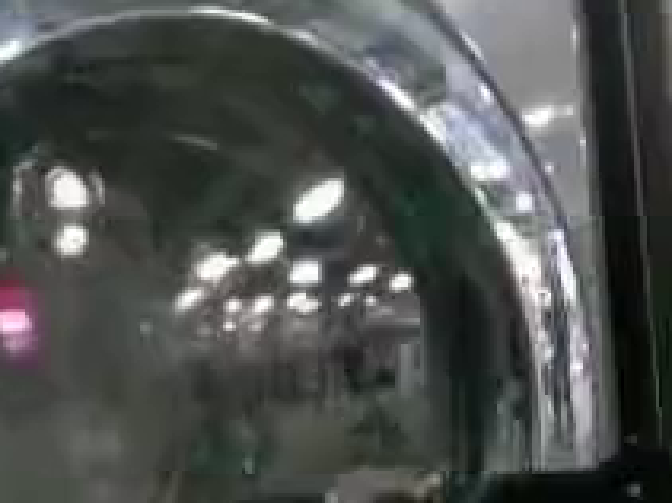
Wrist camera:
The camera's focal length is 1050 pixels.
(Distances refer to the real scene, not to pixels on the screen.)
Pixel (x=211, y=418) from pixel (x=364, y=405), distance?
I'd say 9.0 cm.

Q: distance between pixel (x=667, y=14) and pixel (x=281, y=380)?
approx 39.8 cm

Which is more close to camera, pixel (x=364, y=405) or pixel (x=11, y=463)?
It looks like pixel (x=11, y=463) is nearer.

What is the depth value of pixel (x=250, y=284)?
The camera is 58.8 cm from pixel (x=250, y=284).

